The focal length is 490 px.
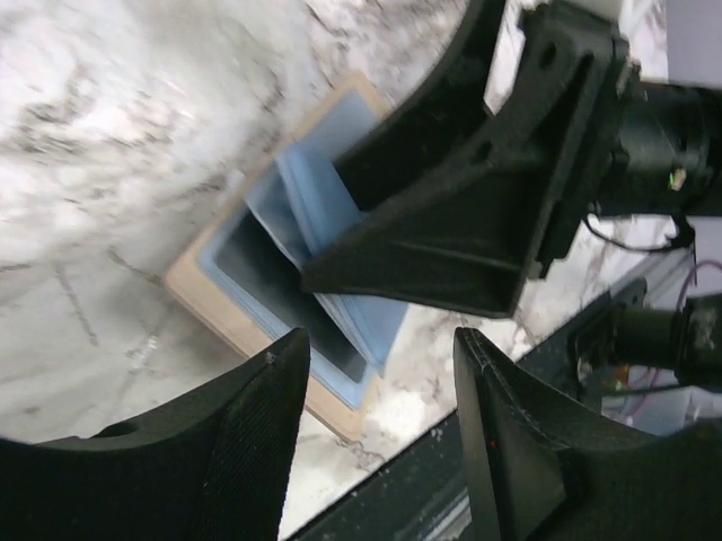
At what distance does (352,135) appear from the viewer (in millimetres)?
249

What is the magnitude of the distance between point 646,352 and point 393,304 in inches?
13.82

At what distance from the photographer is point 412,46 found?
0.937 ft

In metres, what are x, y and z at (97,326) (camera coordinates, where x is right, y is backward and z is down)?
(-0.094, -0.183, 0.020)

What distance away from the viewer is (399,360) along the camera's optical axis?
0.942ft

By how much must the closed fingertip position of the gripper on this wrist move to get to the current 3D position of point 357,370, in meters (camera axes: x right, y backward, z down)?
(-0.008, -0.070, 0.024)

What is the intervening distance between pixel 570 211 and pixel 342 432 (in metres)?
0.13

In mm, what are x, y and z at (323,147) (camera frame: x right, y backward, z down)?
(-17, -236, -59)

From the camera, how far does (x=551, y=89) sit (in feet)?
0.44

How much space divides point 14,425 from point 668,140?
9.74 inches

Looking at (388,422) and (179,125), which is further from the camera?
(388,422)

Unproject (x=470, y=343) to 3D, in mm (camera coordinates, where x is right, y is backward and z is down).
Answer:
(28, -122, 18)

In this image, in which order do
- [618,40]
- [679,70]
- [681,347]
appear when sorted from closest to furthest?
[618,40]
[681,347]
[679,70]

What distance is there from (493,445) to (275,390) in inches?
1.84

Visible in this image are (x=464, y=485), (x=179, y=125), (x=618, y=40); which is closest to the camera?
(x=618, y=40)

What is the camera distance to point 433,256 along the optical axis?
18.1cm

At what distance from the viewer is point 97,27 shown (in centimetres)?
18.0

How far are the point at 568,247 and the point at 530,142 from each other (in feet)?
0.17

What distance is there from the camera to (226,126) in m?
0.21

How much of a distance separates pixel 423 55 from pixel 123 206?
0.19 meters

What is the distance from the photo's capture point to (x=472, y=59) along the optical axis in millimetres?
201

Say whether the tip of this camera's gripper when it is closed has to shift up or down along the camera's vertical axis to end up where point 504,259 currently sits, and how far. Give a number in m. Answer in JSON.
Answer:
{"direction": "up", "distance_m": 0.024}

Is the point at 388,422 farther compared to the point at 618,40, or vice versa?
the point at 388,422

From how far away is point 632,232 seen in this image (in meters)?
0.53

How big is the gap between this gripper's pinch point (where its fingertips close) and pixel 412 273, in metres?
0.04

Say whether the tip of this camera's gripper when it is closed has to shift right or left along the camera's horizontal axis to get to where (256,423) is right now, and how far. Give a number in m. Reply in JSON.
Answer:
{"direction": "left", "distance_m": 0.026}
